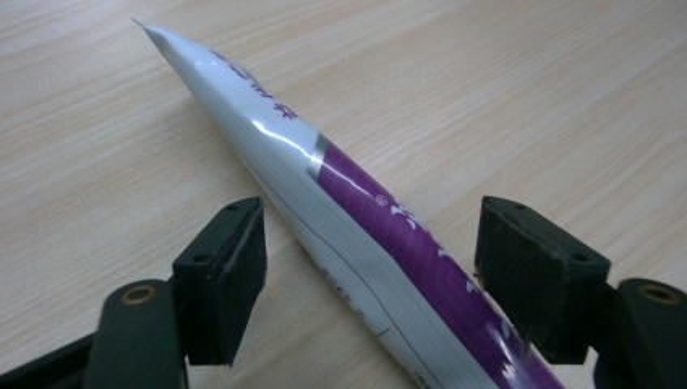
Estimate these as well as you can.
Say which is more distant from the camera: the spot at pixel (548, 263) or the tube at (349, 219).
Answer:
It's the tube at (349, 219).
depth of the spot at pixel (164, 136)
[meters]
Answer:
Roughly 0.136 meters from the viewpoint.
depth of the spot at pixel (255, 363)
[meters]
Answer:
0.110 meters.
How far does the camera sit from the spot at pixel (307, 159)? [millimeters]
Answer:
101 millimeters from the camera.
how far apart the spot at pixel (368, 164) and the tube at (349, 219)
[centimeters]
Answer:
I get 4.6 centimeters.
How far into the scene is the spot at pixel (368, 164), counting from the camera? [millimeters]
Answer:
Its depth is about 139 millimeters.
